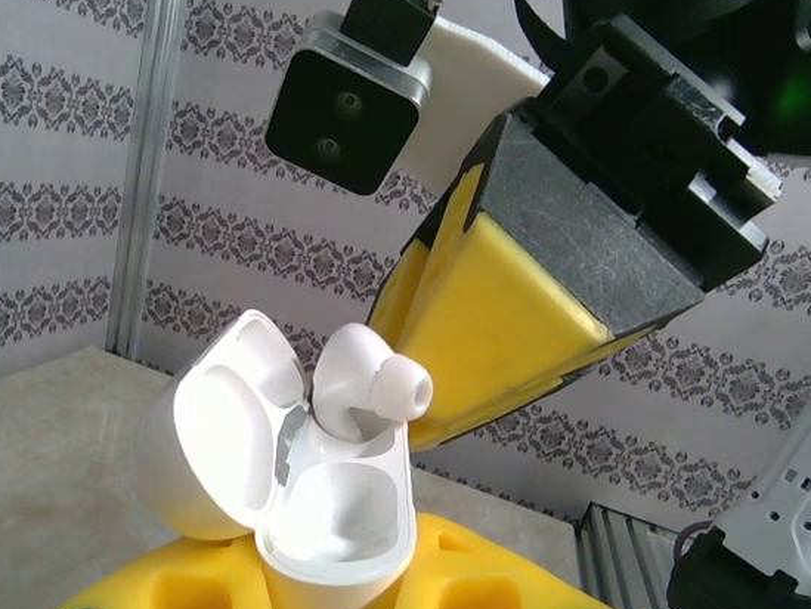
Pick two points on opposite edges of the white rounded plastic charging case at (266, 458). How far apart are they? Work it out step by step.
True size ≈ 3.7 cm
Edges: (170, 383), (405, 567)
Apparent size = √((405 − 170)² + (567 − 383)²) = 298 px
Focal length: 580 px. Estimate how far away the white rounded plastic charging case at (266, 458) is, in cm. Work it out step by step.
Depth = focal length × true size ÷ apparent size = 580 × 3.7 ÷ 298 = 7.2 cm
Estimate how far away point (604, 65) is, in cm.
14.1
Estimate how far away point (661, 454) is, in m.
0.72
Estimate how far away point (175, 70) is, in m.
0.81
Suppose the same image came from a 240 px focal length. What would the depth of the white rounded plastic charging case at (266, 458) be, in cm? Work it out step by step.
Depth = focal length × true size ÷ apparent size = 240 × 3.7 ÷ 298 = 3.0 cm
